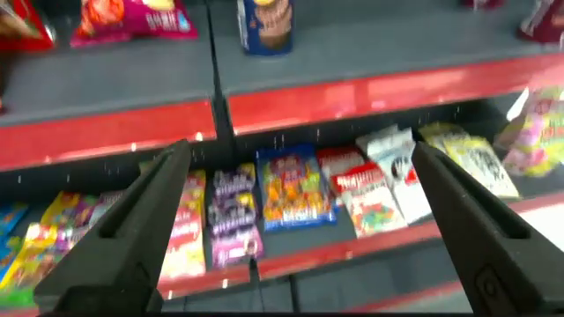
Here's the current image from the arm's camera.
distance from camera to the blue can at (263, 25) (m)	0.324
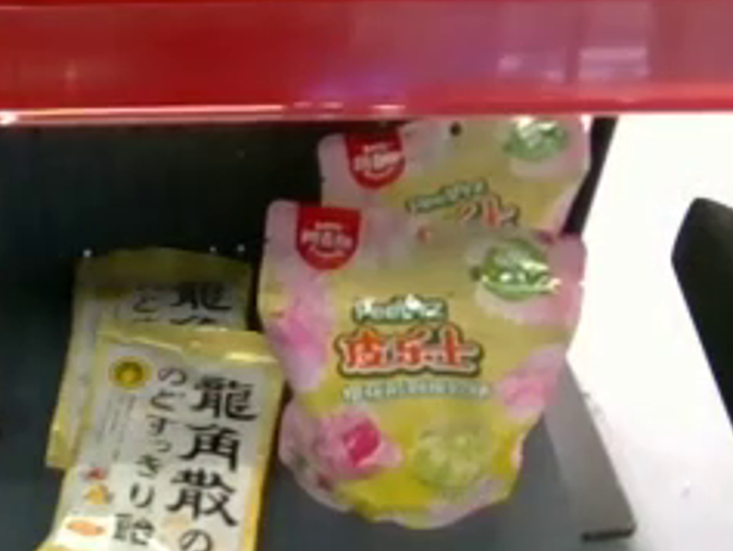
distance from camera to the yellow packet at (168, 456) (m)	0.638
